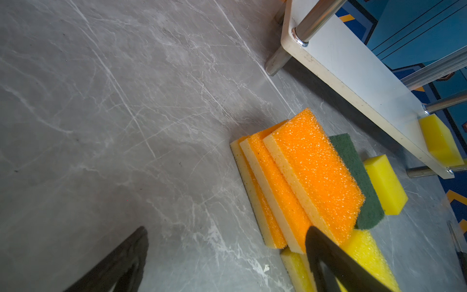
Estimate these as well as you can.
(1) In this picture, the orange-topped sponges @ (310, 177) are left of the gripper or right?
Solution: Looks like right.
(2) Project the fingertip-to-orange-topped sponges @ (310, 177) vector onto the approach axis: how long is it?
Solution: Something like 63 mm.
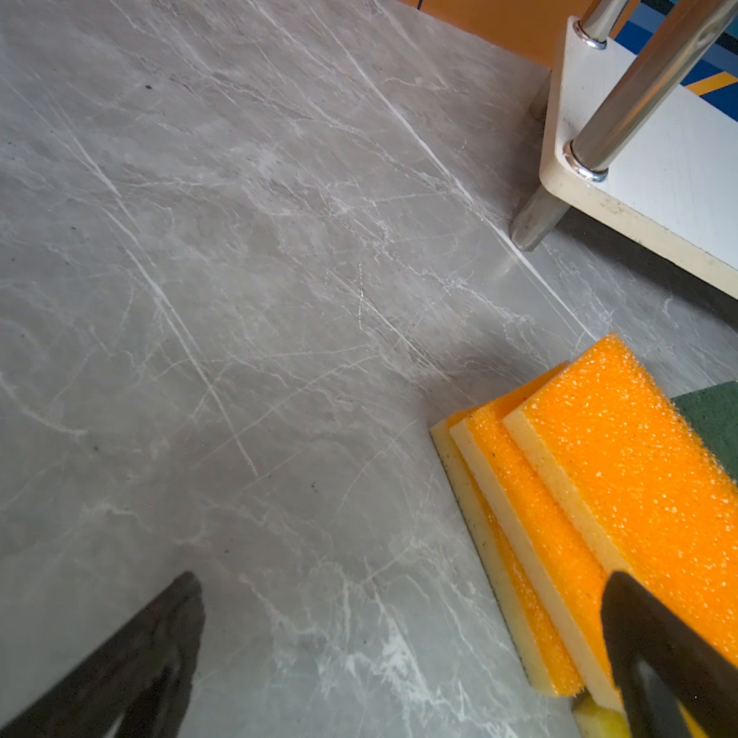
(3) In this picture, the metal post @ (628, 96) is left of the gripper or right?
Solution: Looks like right.
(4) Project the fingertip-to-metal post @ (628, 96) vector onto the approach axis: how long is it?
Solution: Something like 182 mm.
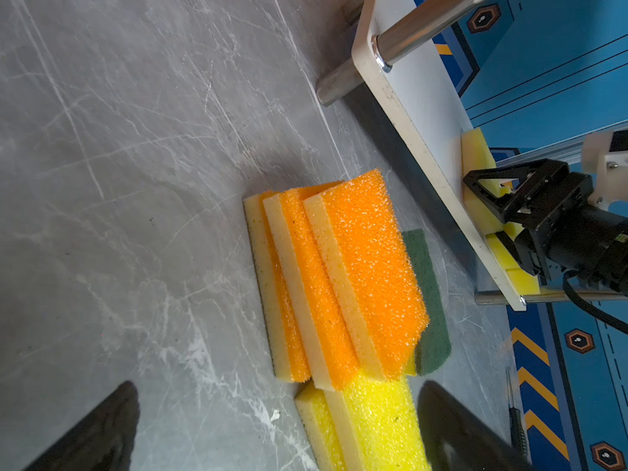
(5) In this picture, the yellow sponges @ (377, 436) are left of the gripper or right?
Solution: Looks like right.
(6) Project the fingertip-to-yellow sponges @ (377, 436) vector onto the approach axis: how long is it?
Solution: Something like 48 mm.
